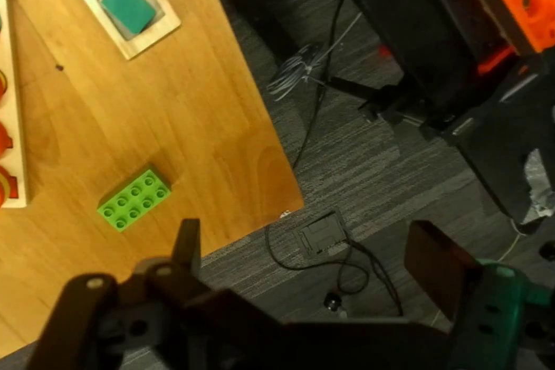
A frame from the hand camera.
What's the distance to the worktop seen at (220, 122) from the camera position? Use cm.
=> ~36.2 cm
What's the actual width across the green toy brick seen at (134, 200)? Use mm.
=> ~33 mm
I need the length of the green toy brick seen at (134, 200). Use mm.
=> ~65 mm
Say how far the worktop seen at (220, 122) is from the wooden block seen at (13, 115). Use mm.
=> ~174 mm
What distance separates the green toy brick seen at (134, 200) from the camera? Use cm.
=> ~35.5 cm
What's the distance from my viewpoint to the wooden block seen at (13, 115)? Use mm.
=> ~316 mm
